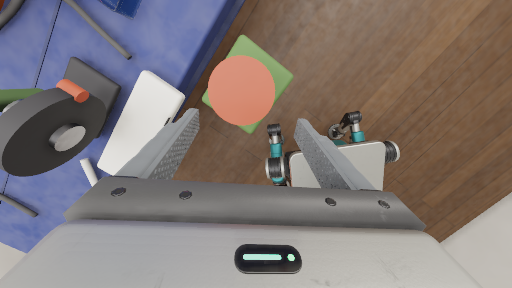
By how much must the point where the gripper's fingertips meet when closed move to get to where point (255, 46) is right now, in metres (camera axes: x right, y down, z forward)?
(0.007, -0.144, 0.107)

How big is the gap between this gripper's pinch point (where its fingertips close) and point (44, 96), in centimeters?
26.8

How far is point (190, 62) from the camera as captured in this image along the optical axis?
0.372 metres

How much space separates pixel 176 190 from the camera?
7.2 centimetres

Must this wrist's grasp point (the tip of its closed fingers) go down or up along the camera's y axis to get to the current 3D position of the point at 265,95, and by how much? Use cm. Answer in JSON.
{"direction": "up", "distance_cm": 3.9}

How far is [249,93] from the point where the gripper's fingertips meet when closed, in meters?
0.050

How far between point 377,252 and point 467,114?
167.9 centimetres

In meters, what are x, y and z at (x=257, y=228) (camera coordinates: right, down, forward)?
(0.000, 0.028, 0.060)

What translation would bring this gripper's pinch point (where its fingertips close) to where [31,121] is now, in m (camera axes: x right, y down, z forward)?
(-0.268, -0.005, 0.018)

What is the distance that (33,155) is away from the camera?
0.846 feet

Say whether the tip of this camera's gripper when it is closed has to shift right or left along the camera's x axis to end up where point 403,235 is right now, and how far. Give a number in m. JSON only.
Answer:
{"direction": "right", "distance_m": 0.060}

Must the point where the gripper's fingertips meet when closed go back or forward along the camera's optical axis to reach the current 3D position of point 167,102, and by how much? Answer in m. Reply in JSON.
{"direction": "forward", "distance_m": 0.163}

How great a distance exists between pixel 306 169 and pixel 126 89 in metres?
0.607

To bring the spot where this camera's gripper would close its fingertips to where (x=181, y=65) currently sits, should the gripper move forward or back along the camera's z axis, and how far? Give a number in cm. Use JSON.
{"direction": "forward", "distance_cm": 16.6}

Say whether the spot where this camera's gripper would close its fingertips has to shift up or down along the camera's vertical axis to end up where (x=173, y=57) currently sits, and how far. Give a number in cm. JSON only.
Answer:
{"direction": "up", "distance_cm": 15.1}

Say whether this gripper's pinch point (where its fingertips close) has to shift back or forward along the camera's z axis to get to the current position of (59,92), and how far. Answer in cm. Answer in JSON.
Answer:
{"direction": "forward", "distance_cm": 4.2}

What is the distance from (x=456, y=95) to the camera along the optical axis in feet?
3.594

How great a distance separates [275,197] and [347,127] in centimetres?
105.6

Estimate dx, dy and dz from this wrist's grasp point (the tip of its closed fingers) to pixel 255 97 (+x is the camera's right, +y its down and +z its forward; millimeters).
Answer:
(8, -37, 29)

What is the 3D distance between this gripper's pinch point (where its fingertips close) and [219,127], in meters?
1.000
